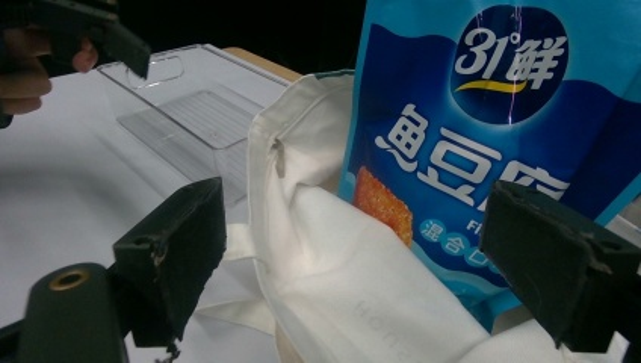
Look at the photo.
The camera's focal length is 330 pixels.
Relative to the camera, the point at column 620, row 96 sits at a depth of six inches.
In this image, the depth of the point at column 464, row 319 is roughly eight inches.
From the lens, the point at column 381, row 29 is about eight inches away.
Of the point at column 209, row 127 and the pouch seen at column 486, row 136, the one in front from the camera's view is the pouch seen at column 486, row 136.
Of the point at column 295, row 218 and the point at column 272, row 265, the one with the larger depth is the point at column 295, row 218.
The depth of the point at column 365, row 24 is eight inches.
